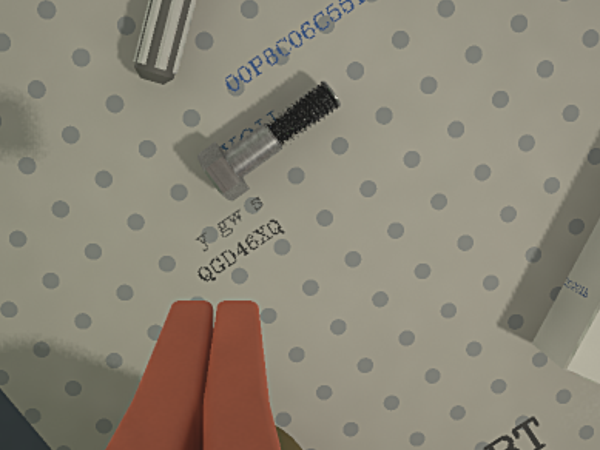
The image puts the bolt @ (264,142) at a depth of 21 cm.
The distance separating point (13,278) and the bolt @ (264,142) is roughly 11 cm.
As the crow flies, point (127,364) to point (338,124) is 13 cm.
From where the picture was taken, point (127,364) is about 24 cm away.
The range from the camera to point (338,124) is 23 cm.
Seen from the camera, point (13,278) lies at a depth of 22 cm.
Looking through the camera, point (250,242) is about 23 cm away.
